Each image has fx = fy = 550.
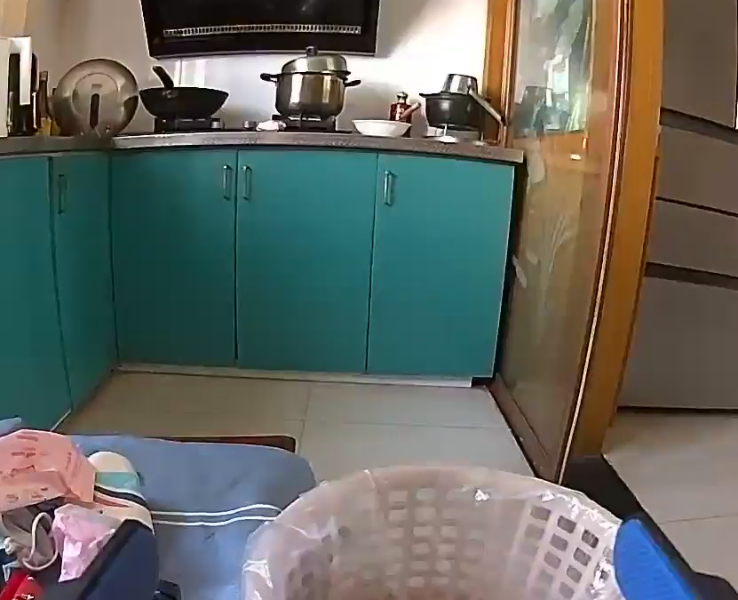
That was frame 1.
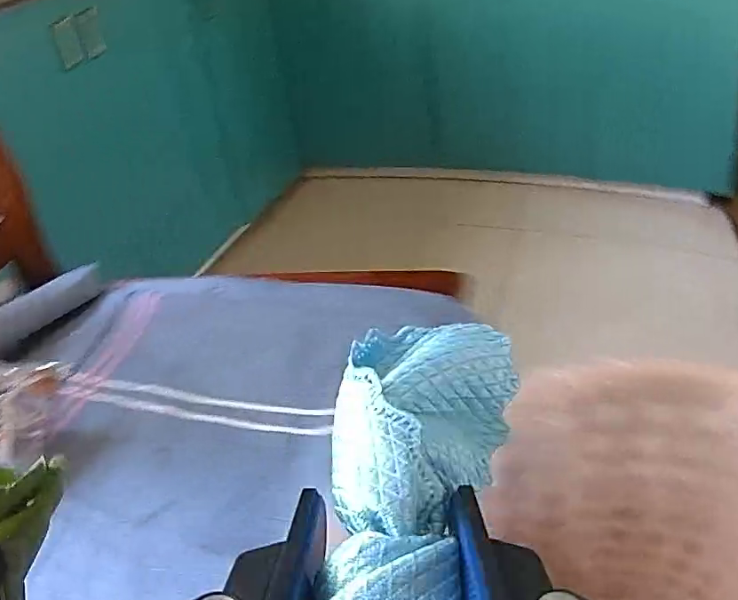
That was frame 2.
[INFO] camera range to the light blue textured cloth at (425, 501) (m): 0.10
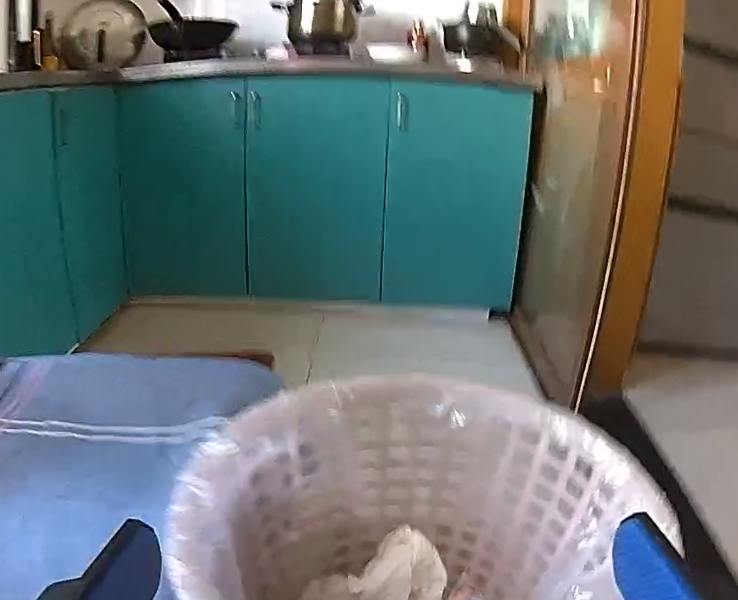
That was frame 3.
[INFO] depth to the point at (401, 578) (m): 0.36
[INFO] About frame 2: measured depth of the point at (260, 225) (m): 1.48
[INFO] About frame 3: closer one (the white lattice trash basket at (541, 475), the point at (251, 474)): point at (251, 474)
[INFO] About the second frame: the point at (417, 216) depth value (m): 1.41
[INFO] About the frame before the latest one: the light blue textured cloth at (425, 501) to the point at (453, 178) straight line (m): 1.53
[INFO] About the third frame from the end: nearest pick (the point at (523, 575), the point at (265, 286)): point at (523, 575)
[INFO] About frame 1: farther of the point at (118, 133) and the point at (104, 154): point at (118, 133)
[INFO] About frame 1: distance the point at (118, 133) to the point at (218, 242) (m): 0.60
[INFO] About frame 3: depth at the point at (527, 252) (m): 1.61
